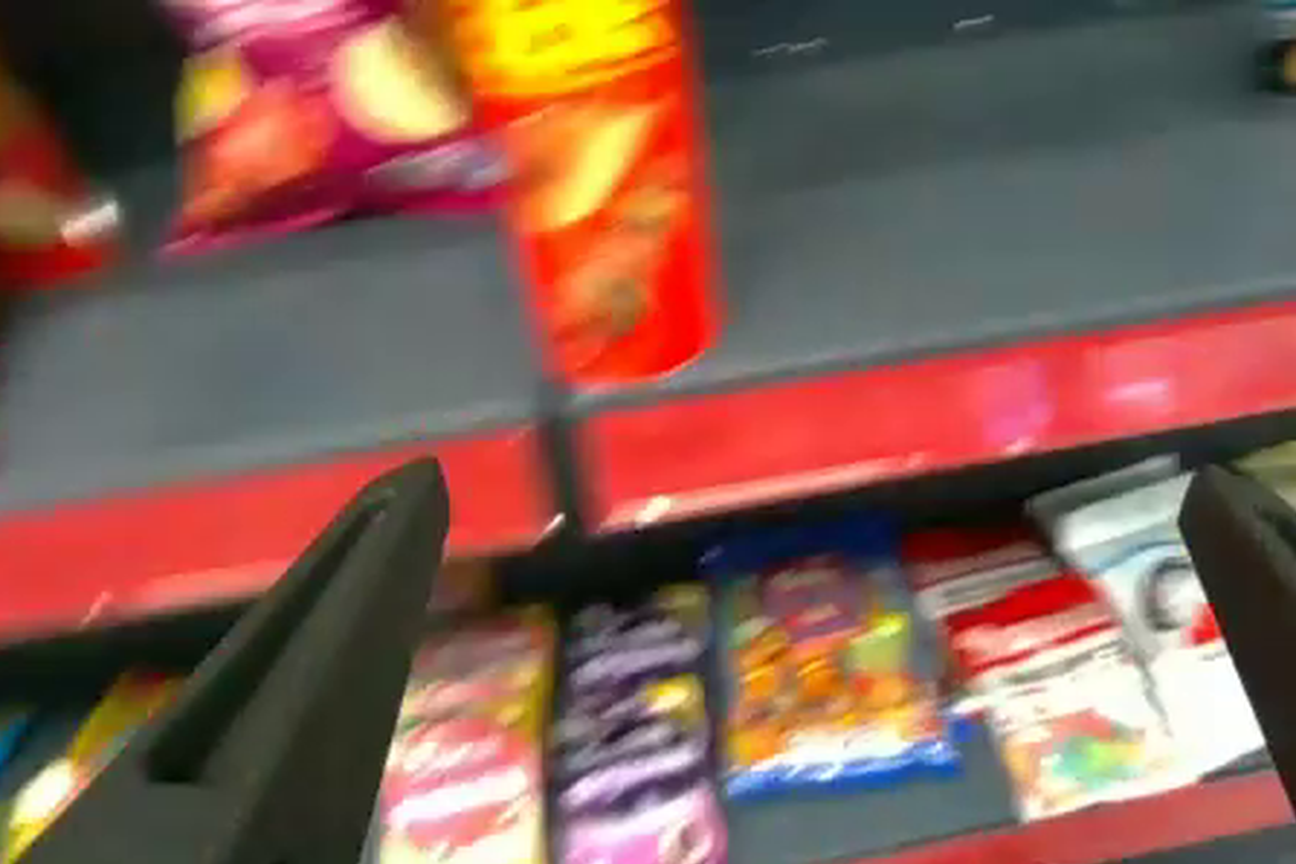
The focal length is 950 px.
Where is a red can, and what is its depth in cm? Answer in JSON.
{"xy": [581, 71], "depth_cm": 26.9}
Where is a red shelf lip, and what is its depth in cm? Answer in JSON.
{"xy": [804, 436], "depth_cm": 34.0}
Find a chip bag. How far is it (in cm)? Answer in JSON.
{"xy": [830, 662], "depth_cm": 71.3}
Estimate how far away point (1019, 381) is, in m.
0.340
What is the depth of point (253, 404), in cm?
35.4
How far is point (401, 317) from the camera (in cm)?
39.2
